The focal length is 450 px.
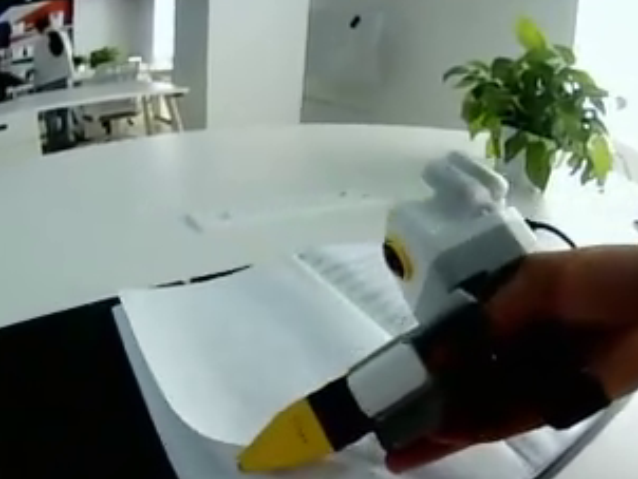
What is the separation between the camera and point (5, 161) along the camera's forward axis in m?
1.835

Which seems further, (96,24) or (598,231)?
(96,24)

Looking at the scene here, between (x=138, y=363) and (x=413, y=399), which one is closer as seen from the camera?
(x=413, y=399)

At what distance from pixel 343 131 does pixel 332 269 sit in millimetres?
833

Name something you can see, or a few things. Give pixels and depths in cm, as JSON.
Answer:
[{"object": "folder", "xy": [74, 448], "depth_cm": 21.6}]

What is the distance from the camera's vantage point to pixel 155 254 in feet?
1.489

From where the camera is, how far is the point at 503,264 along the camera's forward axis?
0.688 ft

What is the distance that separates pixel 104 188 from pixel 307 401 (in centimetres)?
58.7

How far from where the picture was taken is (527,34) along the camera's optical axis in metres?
0.857

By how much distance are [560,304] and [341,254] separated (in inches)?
11.48

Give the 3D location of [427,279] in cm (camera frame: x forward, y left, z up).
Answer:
(22.1, -5.5, -1.9)

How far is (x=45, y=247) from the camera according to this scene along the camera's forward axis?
45.5 cm

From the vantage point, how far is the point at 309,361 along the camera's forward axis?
0.310 metres

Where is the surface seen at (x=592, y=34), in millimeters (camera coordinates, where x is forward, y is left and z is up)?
(2000, -1549, 1264)

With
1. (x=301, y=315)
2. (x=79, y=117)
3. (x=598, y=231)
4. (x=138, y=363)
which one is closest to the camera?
(x=138, y=363)

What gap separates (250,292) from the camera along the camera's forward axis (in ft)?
1.278

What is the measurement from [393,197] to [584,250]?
1.713ft

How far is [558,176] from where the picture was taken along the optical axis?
1.192m
